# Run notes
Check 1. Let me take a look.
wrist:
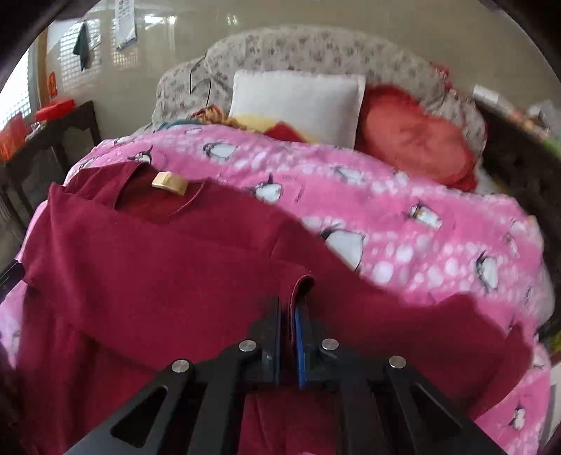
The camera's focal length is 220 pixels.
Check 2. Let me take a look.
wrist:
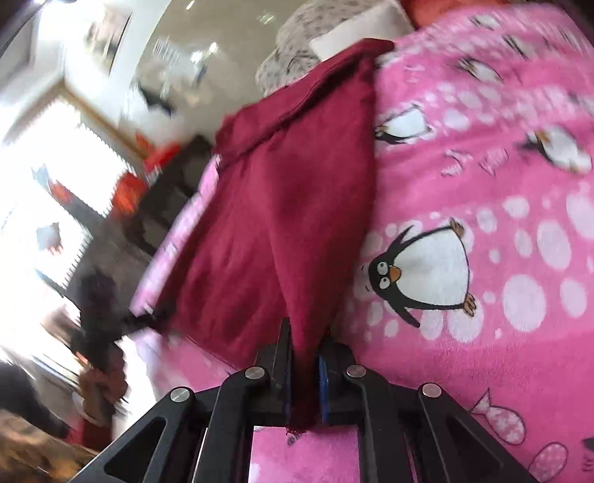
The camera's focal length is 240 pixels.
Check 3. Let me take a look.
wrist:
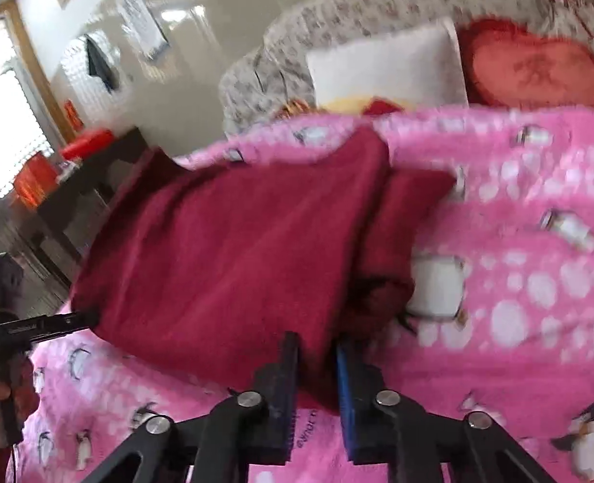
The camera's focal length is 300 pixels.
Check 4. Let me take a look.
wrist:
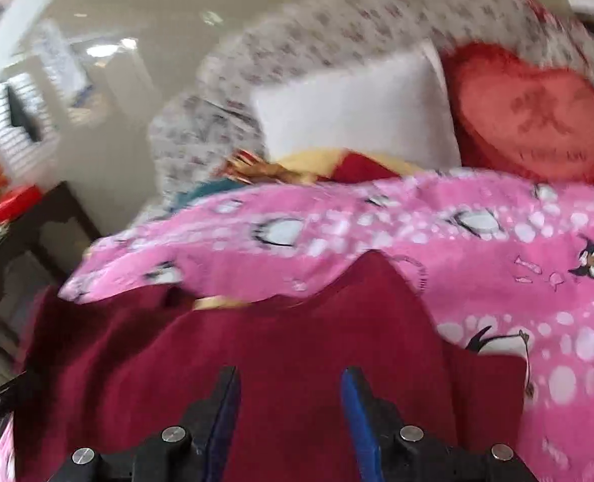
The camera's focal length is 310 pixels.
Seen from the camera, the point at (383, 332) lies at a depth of 15.3 centimeters.
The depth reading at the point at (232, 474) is 11.3 centimeters.
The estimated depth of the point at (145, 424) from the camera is 14.3 centimeters.
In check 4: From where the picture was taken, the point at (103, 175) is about 132.2 centimeters away.
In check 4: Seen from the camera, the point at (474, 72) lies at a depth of 50.1 centimeters.
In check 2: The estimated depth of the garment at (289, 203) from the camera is 16.1 centimeters.
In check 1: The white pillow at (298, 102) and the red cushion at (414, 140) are 33.8 centimeters apart.
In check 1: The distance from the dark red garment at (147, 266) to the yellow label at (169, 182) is 12.0 centimeters.
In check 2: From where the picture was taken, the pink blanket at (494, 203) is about 8.3 centimeters away.
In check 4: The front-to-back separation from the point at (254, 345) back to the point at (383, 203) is 14.4 centimeters.
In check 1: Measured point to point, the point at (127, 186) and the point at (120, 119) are 145.2 centimeters apart.
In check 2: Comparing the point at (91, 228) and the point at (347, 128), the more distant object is the point at (91, 228).
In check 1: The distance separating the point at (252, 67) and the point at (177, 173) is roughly 58.2 centimeters.
